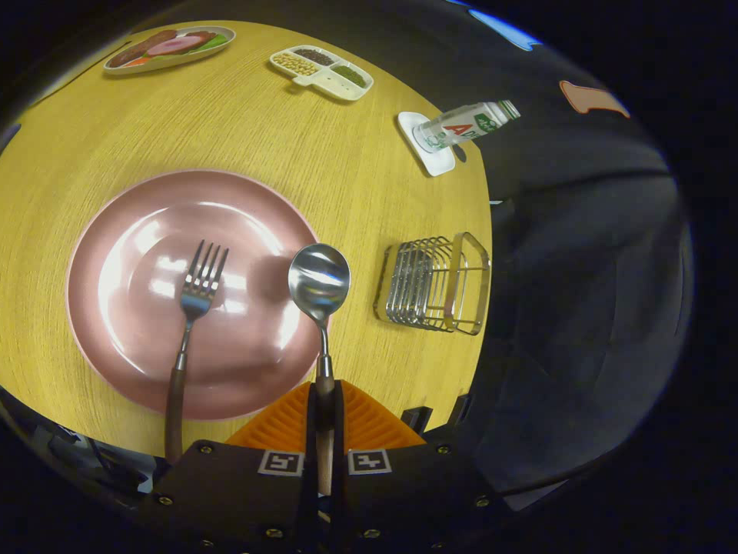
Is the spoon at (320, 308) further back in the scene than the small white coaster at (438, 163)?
No.

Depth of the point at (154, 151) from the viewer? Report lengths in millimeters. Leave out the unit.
129

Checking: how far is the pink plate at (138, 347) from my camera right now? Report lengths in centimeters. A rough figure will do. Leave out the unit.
12

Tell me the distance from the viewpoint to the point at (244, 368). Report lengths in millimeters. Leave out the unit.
168

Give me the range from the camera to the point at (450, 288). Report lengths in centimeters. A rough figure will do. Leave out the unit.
20

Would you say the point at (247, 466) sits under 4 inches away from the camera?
Yes.

